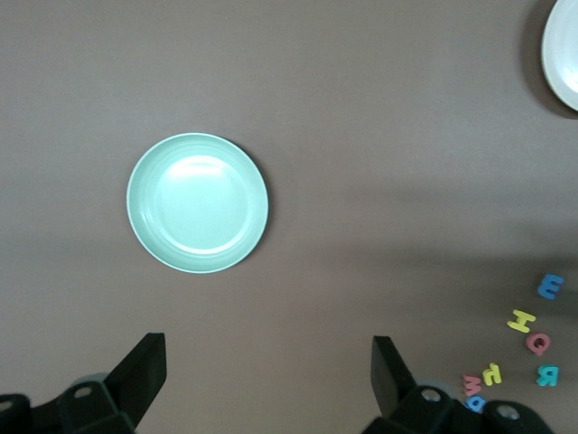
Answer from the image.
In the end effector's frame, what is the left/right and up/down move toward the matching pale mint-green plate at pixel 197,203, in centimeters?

left: 12.8, then up: 5.6

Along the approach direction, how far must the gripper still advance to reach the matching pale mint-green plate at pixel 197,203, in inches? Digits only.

13.9

